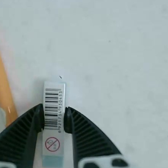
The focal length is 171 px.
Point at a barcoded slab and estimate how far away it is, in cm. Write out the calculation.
Location: (53, 99)
Endpoints: (52, 167), (54, 82)
Apparent size = sqrt((54 - 52)^2 + (167 - 82)^2) = 85 px
True size: about 6.7 cm
Depth = focal length * true size / apparent size = 171 * 6.7 / 85 = 13.5 cm
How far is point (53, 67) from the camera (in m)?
0.144
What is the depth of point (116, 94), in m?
0.140
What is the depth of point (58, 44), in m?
0.143
